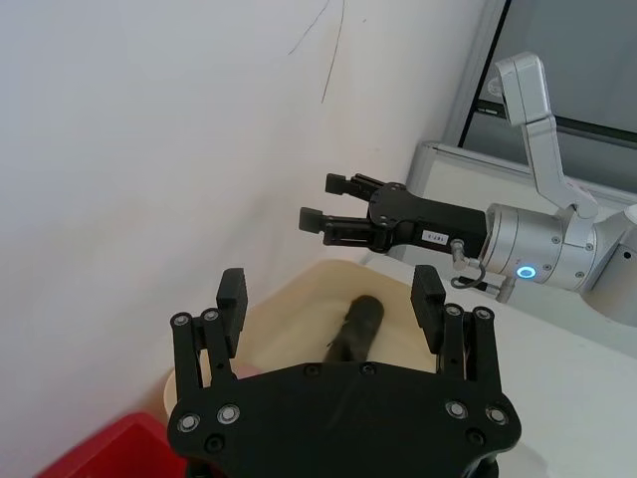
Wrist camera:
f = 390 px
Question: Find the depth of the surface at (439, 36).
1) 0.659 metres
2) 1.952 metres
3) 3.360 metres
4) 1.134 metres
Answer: 1) 0.659 metres

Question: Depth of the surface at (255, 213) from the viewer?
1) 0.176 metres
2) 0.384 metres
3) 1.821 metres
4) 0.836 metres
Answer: 2) 0.384 metres

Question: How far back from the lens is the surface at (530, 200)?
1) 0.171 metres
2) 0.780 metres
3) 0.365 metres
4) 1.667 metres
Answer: 2) 0.780 metres

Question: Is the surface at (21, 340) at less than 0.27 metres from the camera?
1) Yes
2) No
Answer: 1) Yes

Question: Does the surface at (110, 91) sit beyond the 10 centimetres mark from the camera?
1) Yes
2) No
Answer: 1) Yes

